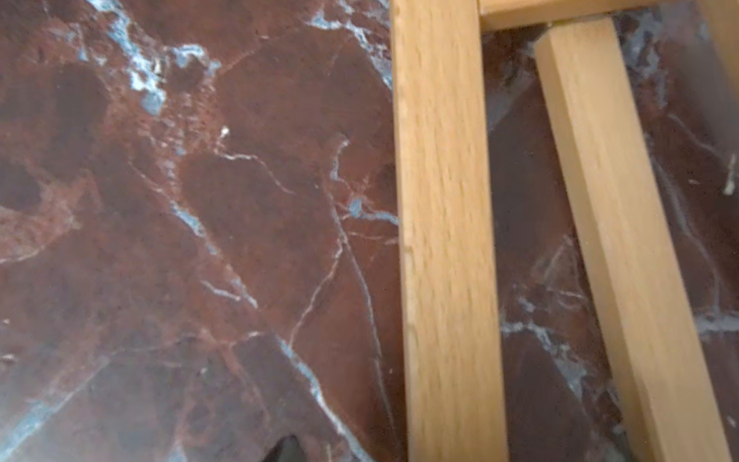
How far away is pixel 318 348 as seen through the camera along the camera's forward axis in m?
0.129

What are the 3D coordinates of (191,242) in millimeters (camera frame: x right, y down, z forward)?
(-41, 2, 130)

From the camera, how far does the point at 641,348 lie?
115 millimetres

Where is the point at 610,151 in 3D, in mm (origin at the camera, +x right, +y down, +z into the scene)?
(61, -18, 117)

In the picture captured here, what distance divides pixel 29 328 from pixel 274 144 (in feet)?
0.213

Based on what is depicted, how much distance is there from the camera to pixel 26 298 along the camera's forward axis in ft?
0.423

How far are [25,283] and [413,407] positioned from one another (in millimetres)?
92

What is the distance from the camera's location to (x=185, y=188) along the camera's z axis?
0.131 m

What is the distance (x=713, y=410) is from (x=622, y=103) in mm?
72

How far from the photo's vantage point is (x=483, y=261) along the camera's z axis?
0.102 meters

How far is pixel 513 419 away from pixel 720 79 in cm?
11.2

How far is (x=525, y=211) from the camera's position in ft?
0.434

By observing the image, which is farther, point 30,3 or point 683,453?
point 30,3

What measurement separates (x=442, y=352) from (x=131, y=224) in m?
0.080

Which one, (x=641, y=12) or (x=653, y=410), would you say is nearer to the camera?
(x=653, y=410)

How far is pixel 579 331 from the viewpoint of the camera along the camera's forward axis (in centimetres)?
13.0

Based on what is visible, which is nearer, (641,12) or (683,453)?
(683,453)

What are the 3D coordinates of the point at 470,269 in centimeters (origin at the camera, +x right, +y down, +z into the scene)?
(2.1, 0.7, 10.1)

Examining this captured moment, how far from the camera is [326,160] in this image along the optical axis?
0.132m

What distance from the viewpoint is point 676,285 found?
0.377 ft
